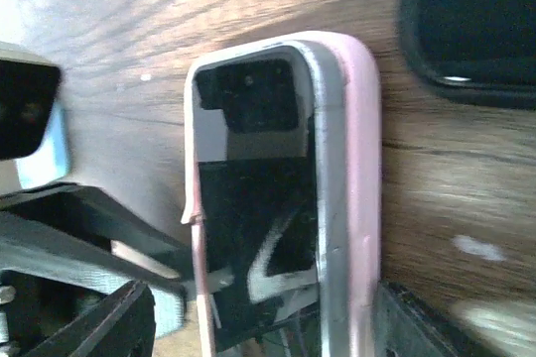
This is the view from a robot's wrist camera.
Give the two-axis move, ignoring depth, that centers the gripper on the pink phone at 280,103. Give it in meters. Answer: right 0.004 metres and up 0.046 metres
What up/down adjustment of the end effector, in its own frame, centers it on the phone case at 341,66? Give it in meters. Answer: up 0.055 metres
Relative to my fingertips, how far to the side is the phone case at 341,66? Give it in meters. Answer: right 0.017 metres
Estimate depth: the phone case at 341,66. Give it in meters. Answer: approx. 0.083 metres
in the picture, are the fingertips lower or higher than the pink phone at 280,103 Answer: lower
